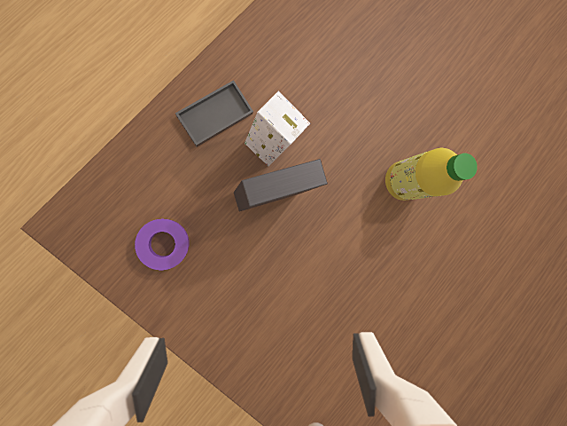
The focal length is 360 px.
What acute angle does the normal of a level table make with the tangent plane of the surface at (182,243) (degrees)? 90
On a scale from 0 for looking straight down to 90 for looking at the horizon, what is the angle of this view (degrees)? 12
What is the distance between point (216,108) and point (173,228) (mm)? 170
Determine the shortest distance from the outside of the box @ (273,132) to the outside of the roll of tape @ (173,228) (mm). 138
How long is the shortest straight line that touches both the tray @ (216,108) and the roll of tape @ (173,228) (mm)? 102
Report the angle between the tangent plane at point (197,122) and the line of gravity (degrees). 90
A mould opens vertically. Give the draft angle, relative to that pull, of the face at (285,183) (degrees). 90
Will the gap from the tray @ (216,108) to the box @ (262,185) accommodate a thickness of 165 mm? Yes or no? no
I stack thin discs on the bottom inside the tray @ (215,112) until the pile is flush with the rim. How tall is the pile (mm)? 10
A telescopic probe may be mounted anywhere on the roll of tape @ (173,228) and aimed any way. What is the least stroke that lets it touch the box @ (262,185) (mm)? 74
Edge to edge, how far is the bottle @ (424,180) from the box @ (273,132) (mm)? 158
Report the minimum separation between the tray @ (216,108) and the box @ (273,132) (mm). 21
